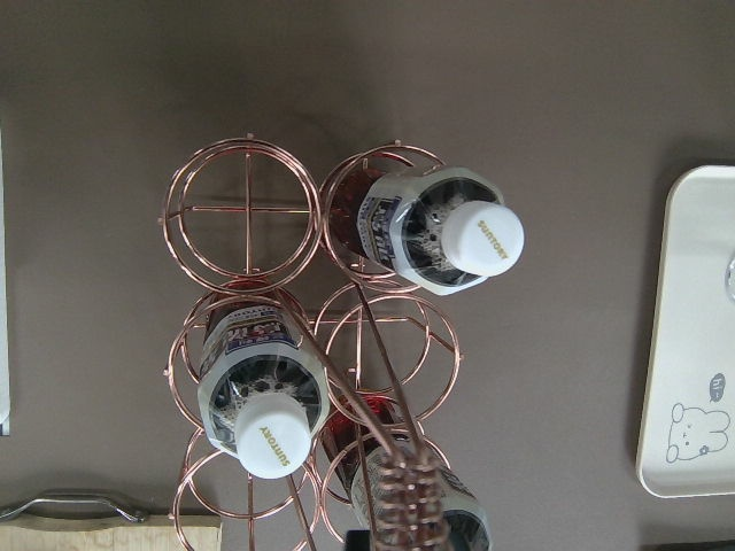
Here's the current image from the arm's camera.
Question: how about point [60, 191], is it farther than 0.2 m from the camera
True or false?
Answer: True

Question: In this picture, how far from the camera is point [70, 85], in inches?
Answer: About 15.3 in

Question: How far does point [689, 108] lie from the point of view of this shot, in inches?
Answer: About 17.7 in

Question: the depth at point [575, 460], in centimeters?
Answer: About 49.3 cm

